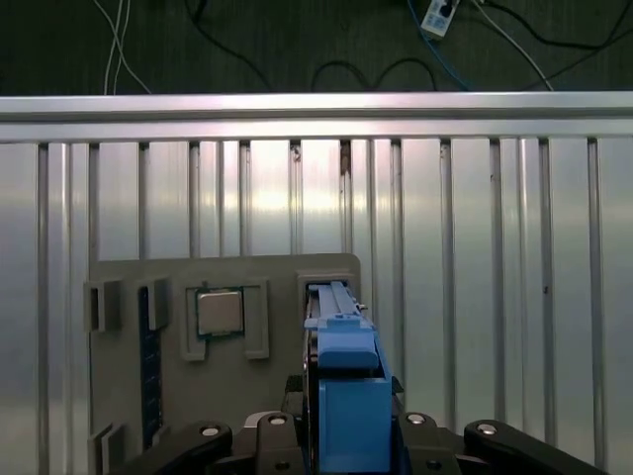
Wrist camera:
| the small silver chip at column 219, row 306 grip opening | 3.1cm. |
